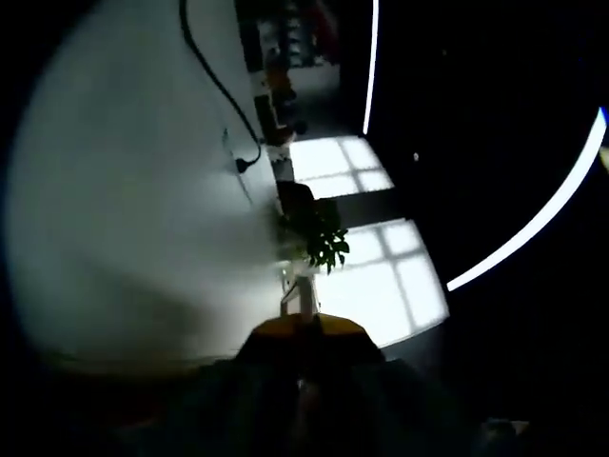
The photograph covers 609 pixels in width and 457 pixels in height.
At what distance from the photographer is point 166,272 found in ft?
0.376

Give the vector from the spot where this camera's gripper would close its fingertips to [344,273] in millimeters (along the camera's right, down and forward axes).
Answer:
(429, 578, 2354)

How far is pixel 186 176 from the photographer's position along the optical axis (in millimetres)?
166

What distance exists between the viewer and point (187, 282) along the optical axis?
0.462 feet

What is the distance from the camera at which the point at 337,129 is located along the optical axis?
166.30 inches

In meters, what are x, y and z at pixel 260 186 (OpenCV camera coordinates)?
(-0.169, -0.127, 0.631)

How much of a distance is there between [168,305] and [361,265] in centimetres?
257.5

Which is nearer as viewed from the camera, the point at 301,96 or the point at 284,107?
the point at 284,107

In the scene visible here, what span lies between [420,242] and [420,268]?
0.405 m

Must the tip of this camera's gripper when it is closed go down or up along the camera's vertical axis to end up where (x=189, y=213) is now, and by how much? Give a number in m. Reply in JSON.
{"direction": "up", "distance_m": 0.061}

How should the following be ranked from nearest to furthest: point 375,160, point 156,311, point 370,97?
point 156,311
point 370,97
point 375,160

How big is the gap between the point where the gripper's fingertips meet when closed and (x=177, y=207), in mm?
134

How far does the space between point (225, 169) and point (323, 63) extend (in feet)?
16.024

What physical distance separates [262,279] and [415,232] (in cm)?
284.5

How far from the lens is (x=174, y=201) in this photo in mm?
141

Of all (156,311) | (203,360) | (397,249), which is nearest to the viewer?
(156,311)

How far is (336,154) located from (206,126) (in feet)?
12.315

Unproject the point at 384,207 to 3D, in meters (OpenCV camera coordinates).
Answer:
(1.138, -0.274, 2.943)

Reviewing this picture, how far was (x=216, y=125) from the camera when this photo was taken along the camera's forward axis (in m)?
0.258

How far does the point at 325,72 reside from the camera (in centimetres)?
373.7

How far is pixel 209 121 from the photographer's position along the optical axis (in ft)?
0.758

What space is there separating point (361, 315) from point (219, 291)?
234.2 cm

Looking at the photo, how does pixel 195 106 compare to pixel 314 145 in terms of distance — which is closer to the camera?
pixel 195 106

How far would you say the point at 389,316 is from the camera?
2.151 m

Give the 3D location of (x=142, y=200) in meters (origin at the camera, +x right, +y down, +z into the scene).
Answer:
(-0.115, -0.016, 0.097)

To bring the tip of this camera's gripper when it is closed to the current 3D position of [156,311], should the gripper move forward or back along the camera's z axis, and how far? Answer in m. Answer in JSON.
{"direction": "back", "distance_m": 0.034}

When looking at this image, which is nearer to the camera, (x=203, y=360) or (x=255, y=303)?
(x=203, y=360)
